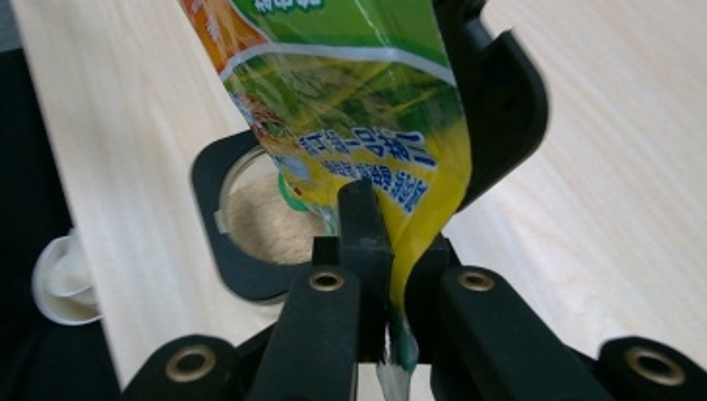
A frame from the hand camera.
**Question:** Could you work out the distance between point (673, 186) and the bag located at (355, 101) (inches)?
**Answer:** About 12 inches

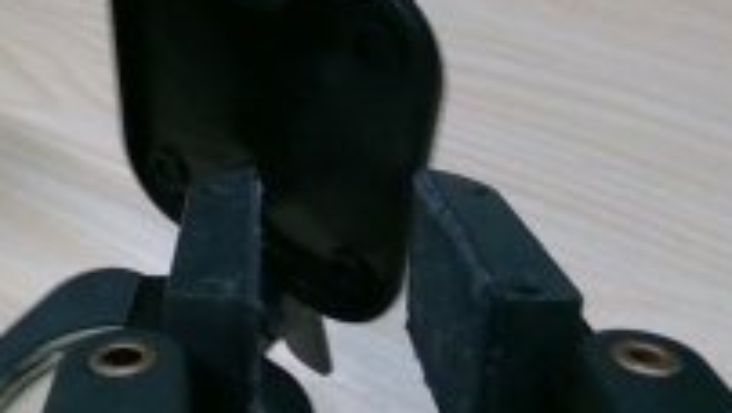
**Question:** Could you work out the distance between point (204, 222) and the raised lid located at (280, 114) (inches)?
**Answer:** About 2 inches

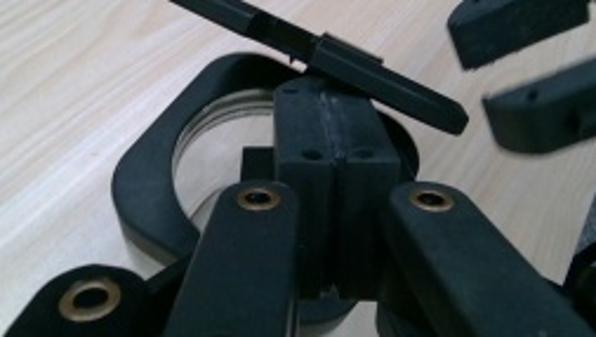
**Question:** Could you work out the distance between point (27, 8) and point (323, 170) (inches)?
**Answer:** About 10 inches

